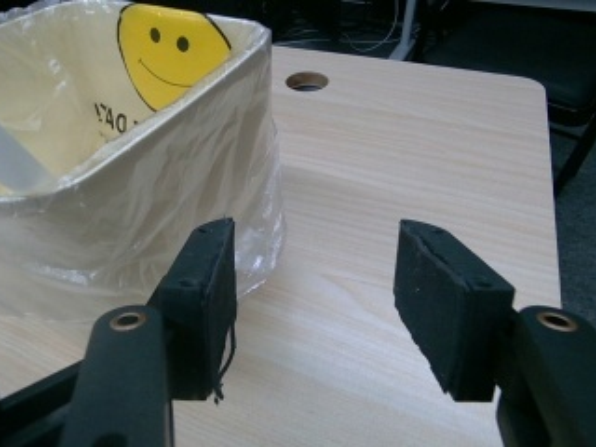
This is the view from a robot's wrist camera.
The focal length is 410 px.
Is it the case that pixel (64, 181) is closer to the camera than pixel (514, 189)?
Yes

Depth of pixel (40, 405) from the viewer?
Approx. 2.3 inches

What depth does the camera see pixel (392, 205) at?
Approx. 12.7 inches

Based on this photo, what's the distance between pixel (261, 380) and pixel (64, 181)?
Approx. 6.1 inches

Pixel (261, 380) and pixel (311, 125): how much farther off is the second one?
Approx. 7.0 inches

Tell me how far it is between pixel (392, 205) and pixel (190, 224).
Approx. 7.4 inches

